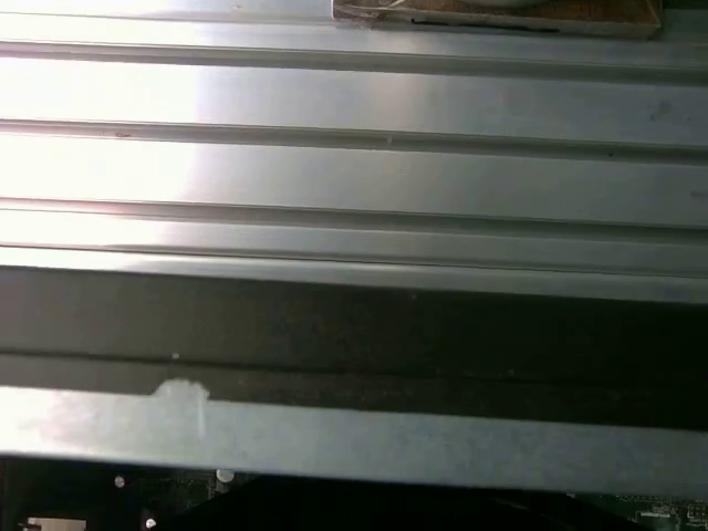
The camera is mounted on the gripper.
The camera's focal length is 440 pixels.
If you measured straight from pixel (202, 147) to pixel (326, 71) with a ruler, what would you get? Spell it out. Three inches
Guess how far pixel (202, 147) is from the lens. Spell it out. Nine inches
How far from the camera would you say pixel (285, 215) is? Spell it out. Nine inches
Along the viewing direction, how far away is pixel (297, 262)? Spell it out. Nine inches
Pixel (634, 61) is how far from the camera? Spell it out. Nine inches
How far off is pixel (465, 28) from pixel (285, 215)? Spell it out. Five inches
